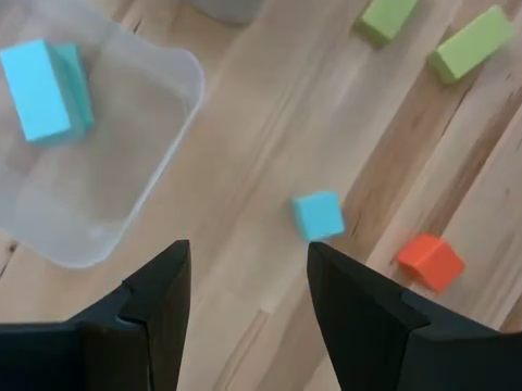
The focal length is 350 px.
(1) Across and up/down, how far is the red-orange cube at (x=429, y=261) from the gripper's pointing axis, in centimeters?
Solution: Aligning the claw with the red-orange cube at (x=429, y=261) in the tool frame takes 13.8 cm to the right and 7.6 cm down.
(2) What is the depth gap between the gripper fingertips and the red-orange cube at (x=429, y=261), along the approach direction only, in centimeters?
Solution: About 13.1 cm.
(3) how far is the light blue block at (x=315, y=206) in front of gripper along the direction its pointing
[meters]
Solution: Approximately 0.139 m.
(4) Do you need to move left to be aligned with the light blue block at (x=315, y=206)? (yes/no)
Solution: no
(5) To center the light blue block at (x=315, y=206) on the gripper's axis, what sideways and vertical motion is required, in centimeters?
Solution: The gripper should go 5.3 cm to the right and 3.6 cm down.
